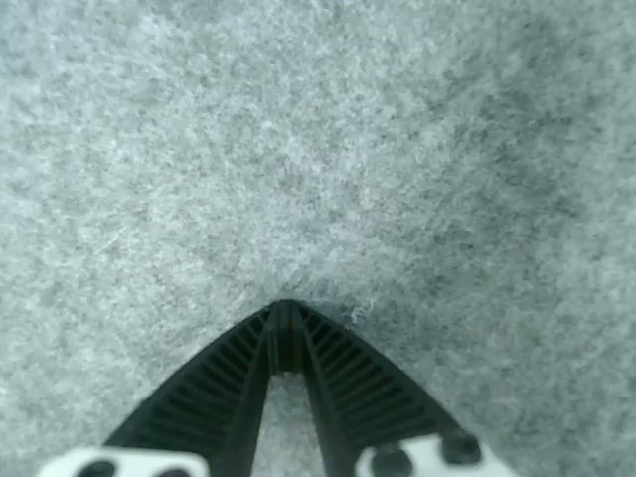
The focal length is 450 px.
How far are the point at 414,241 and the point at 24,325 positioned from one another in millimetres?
120

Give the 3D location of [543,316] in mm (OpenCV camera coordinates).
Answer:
(73, 24, 144)

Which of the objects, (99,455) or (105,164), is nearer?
(99,455)

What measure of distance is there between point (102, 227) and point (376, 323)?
3.42 inches

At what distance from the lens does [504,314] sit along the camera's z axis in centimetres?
14.3

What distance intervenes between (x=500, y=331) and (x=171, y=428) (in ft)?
0.345

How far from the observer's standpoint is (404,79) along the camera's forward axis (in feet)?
0.425

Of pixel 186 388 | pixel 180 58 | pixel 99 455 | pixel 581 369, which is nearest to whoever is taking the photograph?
pixel 99 455

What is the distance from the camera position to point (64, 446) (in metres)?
0.143

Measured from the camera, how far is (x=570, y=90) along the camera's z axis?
0.438 feet

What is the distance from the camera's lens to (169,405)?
90mm

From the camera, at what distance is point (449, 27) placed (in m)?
0.128

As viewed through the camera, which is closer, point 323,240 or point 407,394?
point 407,394

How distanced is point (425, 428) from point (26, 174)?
12.3 centimetres

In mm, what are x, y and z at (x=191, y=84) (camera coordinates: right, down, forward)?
(-35, -43, 126)

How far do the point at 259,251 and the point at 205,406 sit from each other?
0.054m

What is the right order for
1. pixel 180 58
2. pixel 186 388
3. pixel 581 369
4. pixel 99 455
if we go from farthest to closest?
1. pixel 581 369
2. pixel 180 58
3. pixel 186 388
4. pixel 99 455

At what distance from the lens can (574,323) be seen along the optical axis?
0.476 ft

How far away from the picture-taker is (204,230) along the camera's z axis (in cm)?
13.3

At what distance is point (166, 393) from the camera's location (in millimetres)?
93

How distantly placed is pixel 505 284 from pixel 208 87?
0.352 feet

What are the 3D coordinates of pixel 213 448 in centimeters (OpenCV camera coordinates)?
(-1.8, 3.7, 8.0)

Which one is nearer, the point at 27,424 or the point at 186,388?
the point at 186,388
